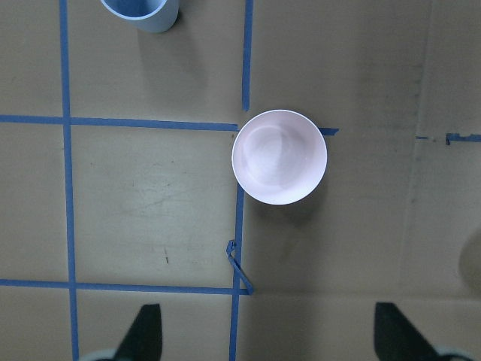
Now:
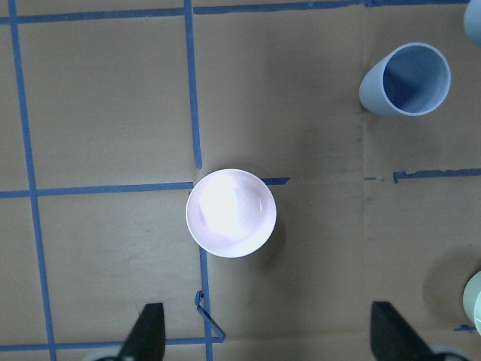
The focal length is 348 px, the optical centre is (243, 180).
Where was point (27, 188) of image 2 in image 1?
[61, 115]
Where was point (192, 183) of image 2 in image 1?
[235, 126]
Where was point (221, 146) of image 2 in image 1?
[271, 88]
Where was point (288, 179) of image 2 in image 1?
[337, 130]
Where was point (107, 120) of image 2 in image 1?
[152, 49]
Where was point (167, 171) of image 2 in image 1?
[211, 110]
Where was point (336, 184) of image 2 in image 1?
[386, 140]
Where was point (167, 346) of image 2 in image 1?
[193, 294]
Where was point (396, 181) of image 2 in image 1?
[448, 143]
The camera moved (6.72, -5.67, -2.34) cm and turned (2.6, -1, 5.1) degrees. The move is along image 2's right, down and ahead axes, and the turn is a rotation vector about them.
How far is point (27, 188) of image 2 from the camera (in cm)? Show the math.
In image 1: (61, 115)
Lens distortion: small
With the camera's turn undone = (61, 115) rotated by (-2.6, 1, -5.1) degrees = (66, 148)
Disparity in y = 148 − 188 = -40 px
Pixels from centre = 148 − 180 = -32 px
Depth = (focal length × move down − pixels from centre × move ahead) / disparity = (348 × (-5.67) − (-32) × (-2.34)) / (-40) = (-1973.16 − 74.88) / (-40) = -2048.04 / (-40) = 51.2 cm
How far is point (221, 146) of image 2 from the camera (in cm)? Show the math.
In image 1: (271, 88)
Lens distortion: small
With the camera's turn undone = (271, 88) rotated by (-2.6, 1, -5.1) degrees = (269, 102)
Disparity in x = 269 − 221 = 48 px
Pixels from centre = 269 − 243 = 26 px
Depth = (focal length × move right − pixels from centre × move ahead) / disparity = (348 × 6.72 − 26 × (-2.34)) / 48 = (2338.56 − (-60.84)) / 48 = 2399.4 / 48 = 50.0 cm
